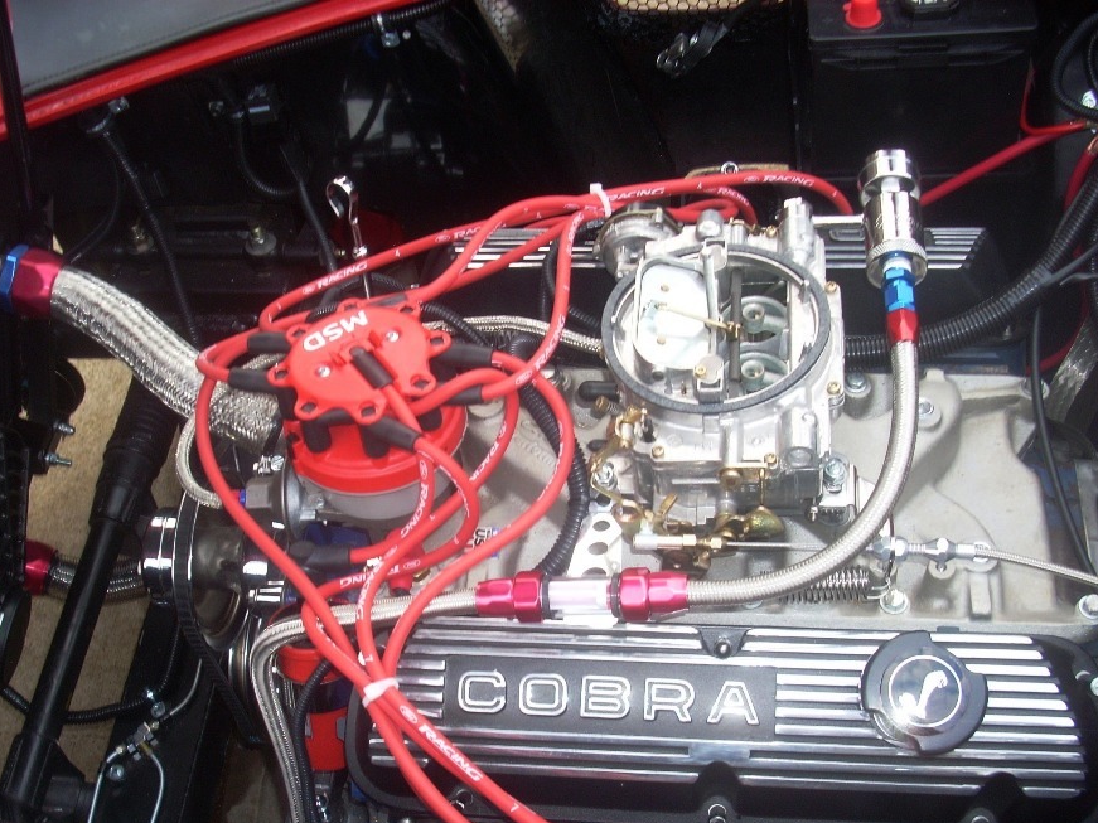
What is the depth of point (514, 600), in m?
0.849
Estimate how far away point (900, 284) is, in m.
0.883
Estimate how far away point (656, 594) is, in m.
0.827
